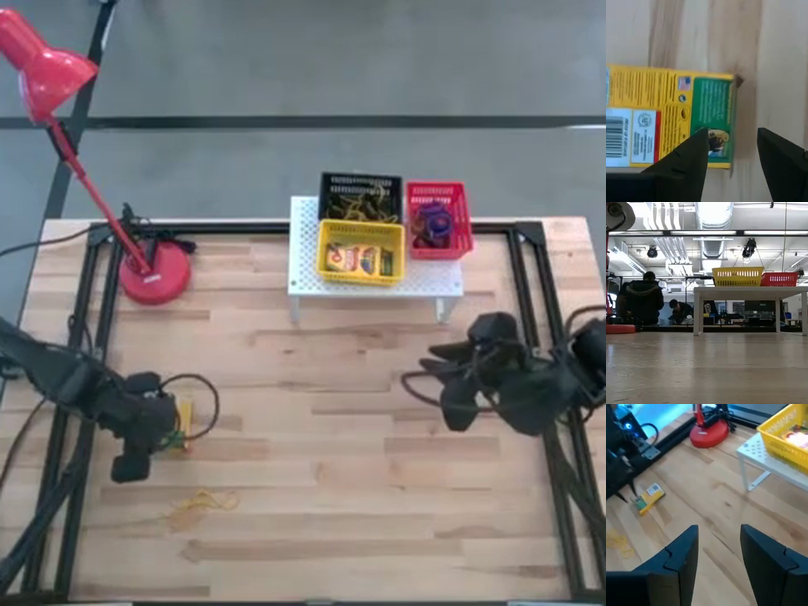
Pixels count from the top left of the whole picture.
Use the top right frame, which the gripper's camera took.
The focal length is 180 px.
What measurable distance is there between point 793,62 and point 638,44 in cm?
12.6

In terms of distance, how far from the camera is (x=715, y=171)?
0.148m

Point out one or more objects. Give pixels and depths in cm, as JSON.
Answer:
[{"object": "small yellow-green card box", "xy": [665, 116], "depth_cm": 13.2}]

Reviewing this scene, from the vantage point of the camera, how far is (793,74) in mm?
152

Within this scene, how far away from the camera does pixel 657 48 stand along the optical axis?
0.141 meters

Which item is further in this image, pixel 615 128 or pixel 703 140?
pixel 615 128

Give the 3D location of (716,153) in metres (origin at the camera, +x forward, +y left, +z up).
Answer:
(0.137, -0.008, -0.040)

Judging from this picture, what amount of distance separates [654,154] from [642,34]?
0.292ft

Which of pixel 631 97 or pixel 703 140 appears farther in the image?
pixel 631 97

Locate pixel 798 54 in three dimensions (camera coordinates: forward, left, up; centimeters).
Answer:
(15.2, -7.9, 4.0)

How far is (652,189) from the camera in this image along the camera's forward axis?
3.6 cm

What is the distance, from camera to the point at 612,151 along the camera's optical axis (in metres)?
0.131

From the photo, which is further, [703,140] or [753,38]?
[753,38]

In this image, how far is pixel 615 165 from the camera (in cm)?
13.2

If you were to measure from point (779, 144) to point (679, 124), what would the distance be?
75 millimetres

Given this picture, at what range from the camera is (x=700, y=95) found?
0.440 feet

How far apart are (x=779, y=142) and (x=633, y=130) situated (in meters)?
0.099

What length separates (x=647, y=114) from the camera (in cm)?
13.2
